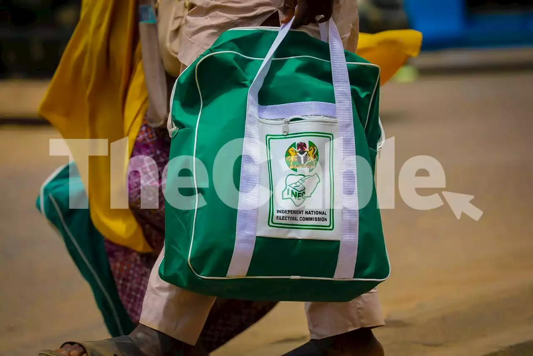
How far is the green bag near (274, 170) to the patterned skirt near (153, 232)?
0.5 meters.
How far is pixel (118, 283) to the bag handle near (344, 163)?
0.7 meters.
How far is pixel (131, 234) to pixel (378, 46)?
0.7 meters.
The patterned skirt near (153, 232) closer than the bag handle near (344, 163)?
No.
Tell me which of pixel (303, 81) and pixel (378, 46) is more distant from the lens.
Pixel (378, 46).
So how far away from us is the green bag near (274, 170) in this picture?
1.5 meters.
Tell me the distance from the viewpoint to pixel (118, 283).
2.0 meters.
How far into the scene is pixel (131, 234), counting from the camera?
1.9 meters.
